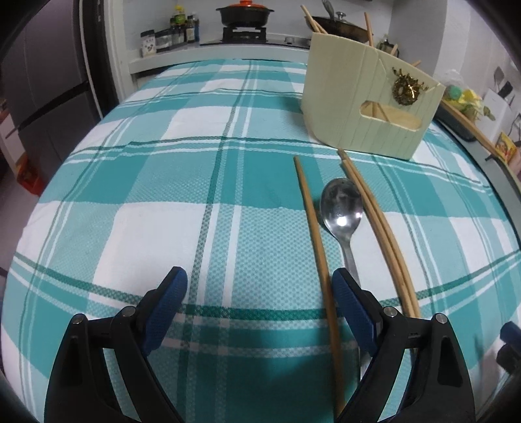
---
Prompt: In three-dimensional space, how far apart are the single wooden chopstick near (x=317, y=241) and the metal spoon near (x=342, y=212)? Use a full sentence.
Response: In the real scene, the single wooden chopstick near (x=317, y=241) and the metal spoon near (x=342, y=212) are separated by 1.0 inches, point to point.

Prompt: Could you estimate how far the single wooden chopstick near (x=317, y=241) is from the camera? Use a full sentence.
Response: Measured from the camera, the single wooden chopstick near (x=317, y=241) is 5.2 inches away.

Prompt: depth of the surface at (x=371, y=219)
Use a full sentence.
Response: The surface at (x=371, y=219) is at a depth of 5.8 inches.

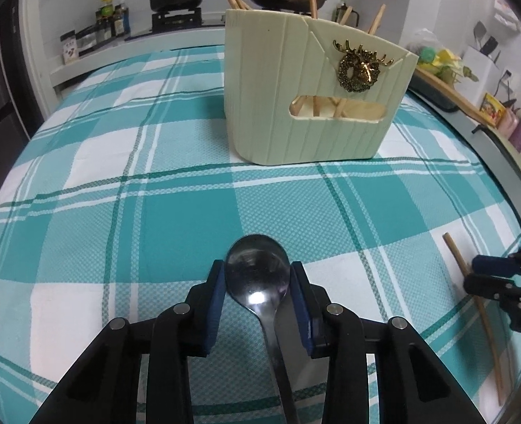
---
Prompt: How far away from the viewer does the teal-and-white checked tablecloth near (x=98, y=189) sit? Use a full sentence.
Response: Relative to the camera, the teal-and-white checked tablecloth near (x=98, y=189) sits at a depth of 6.0 inches.

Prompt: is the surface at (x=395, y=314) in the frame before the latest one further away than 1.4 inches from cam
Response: yep

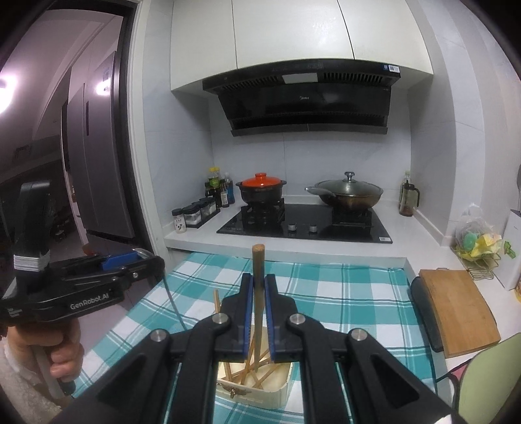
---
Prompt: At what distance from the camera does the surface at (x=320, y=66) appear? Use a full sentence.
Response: The camera sees the surface at (x=320, y=66) at a depth of 22.6 inches.

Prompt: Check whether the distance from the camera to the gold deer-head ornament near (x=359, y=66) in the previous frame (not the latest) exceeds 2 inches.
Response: yep

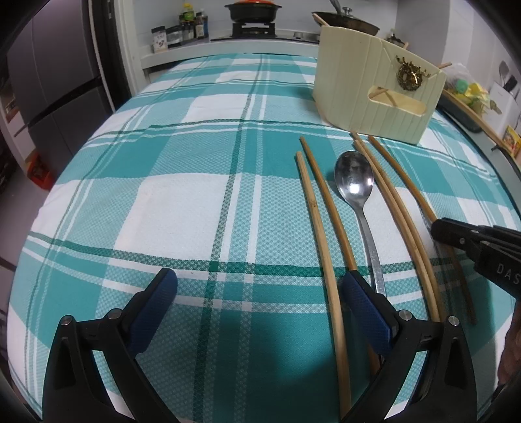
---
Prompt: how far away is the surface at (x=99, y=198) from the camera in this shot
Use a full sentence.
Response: The surface at (x=99, y=198) lies at roughly 5.7 inches from the camera.

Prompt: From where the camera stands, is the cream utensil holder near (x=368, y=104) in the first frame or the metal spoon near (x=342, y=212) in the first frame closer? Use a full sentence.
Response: Between the cream utensil holder near (x=368, y=104) in the first frame and the metal spoon near (x=342, y=212) in the first frame, the one that comes first in depth is the metal spoon.

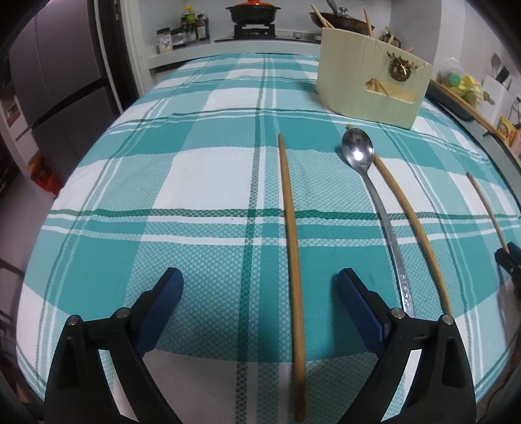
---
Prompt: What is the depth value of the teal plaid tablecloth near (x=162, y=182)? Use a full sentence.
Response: The teal plaid tablecloth near (x=162, y=182) lies at roughly 6.3 inches from the camera.

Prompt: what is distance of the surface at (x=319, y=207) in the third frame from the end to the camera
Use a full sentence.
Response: Measured from the camera, the surface at (x=319, y=207) in the third frame from the end is 41.6 inches away.

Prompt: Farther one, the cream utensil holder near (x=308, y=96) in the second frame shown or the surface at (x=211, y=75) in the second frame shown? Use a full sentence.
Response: Between the surface at (x=211, y=75) in the second frame shown and the cream utensil holder near (x=308, y=96) in the second frame shown, the one that lies farther from the camera is the surface at (x=211, y=75) in the second frame shown.

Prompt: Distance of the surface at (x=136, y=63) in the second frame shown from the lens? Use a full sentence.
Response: From the lens, the surface at (x=136, y=63) in the second frame shown is about 15.1 inches away.

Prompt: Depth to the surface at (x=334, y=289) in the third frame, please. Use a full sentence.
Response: The surface at (x=334, y=289) in the third frame appears at a camera distance of 21.7 inches.

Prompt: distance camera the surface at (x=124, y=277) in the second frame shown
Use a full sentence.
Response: Looking through the camera, the surface at (x=124, y=277) in the second frame shown is about 4.5 inches away.

